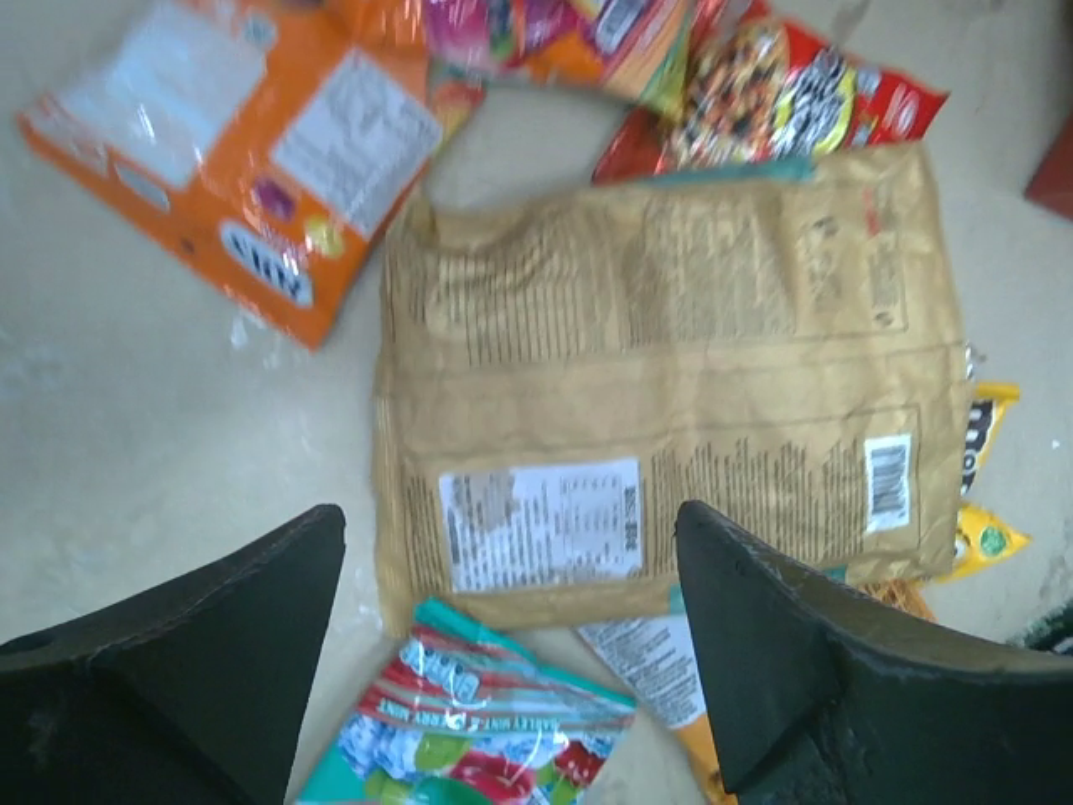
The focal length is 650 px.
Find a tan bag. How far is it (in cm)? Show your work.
Position in the image: (671, 386)
Endpoints: (374, 426), (965, 359)
Apparent size = sqrt((965 - 374)^2 + (426 - 359)^2) = 595 px
Physical size ≈ 28.0 cm
Distance from the camera = focal length * physical size / apparent size = 650 * 28.0 / 595 = 30.6 cm
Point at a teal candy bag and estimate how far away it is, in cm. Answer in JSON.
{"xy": [470, 730], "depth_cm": 30.0}
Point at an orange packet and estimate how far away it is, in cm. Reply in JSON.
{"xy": [252, 126], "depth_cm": 25.5}
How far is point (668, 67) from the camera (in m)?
0.28
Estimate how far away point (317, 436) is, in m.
0.30
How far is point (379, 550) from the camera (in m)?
0.31
